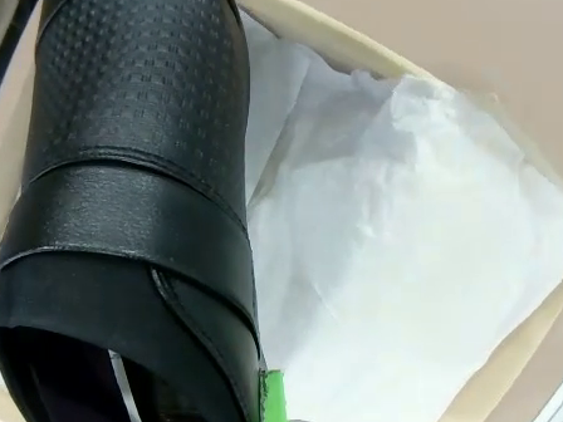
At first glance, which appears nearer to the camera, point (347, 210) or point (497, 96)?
point (347, 210)

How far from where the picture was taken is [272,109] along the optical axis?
1.125 feet

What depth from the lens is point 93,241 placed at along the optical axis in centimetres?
8.6

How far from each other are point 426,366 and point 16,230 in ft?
1.018

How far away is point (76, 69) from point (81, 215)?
1.70 inches

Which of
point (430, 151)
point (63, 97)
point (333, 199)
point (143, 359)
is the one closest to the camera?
point (143, 359)

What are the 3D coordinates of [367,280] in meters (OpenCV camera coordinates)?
(0.046, 0.037, 0.241)

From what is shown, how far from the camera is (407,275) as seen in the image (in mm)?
257

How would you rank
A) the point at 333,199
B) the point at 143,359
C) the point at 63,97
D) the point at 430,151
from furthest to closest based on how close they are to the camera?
1. the point at 333,199
2. the point at 430,151
3. the point at 63,97
4. the point at 143,359

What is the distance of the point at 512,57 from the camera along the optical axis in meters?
0.334

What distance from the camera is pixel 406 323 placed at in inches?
10.99

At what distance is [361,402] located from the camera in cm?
29.7

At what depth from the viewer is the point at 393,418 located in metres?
0.336

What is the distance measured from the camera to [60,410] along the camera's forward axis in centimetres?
10.7

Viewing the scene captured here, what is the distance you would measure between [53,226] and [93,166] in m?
0.017

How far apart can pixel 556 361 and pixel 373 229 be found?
30.2cm

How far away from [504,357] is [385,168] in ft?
0.772

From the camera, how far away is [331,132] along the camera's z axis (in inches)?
12.34

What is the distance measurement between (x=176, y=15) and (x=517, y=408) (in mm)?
459

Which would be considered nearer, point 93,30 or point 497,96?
point 93,30

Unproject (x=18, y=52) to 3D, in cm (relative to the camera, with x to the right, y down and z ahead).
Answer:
(-22.4, -14.3, 33.2)

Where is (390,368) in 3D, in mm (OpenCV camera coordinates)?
(76, 107, 295)

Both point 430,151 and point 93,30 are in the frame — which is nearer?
point 93,30
